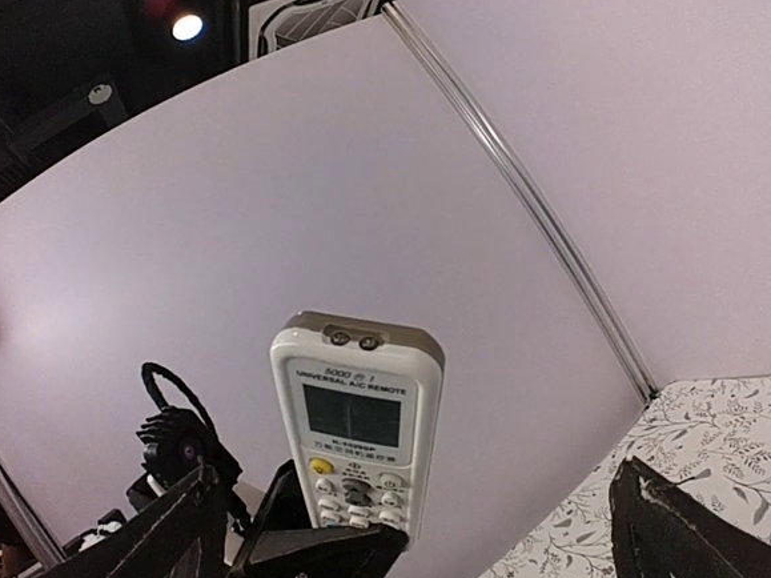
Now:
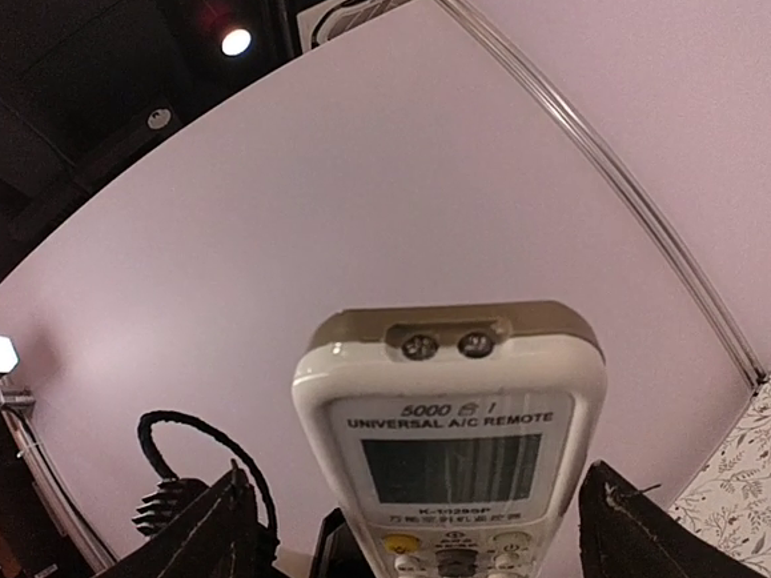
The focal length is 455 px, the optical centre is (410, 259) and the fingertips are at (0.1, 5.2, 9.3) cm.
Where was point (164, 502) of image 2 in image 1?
[165, 422]
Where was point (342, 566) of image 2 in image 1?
[285, 500]
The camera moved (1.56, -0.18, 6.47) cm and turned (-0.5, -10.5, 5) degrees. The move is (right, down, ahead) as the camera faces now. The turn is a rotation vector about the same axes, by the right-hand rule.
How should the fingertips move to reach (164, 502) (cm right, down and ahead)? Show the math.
In image 1: (165, 422)
Lens distortion: too large to triangulate
Depth ≈ 12.9 cm
Right of the camera ≈ -8.7 cm
Down from the camera ≈ 8.6 cm
Offset = (right, down, depth) - fingertips = (-8.7, 8.6, 12.9) - (0.1, 5.2, 9.3) = (-8.8, 3.4, 3.6) cm
Is that point where the fingertips would close? no
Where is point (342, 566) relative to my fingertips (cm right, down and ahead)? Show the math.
In image 1: (285, 500)
Lens distortion: too large to triangulate
Depth ≈ 15.8 cm
Right of the camera ≈ -2.8 cm
Down from the camera ≈ 12.8 cm
Offset = (right, down, depth) - fingertips = (-2.8, 12.8, 15.8) - (0.1, 5.2, 9.3) = (-2.9, 7.6, 6.5) cm
Is that point where the fingertips would close? no
